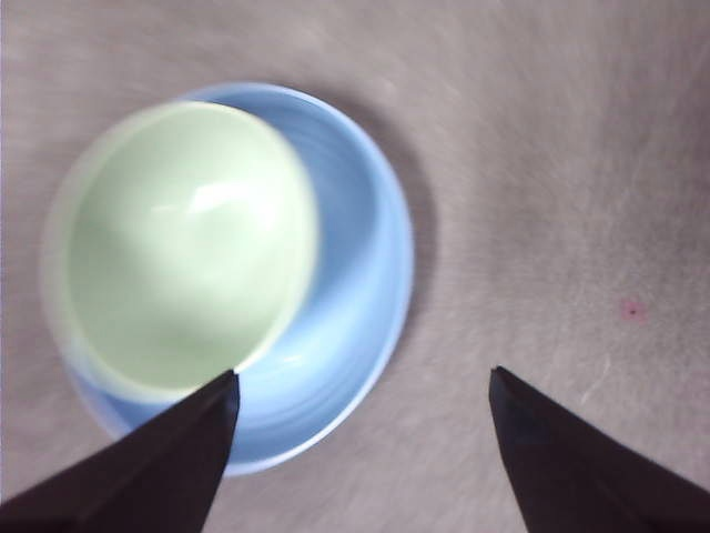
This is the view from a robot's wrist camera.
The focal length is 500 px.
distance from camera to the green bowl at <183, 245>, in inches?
11.7in
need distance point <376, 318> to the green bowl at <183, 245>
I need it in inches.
5.0in
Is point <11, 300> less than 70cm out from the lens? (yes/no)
yes
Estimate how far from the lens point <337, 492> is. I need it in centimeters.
25.5cm
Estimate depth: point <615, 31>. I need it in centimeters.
25.2cm
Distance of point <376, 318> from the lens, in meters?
0.251m
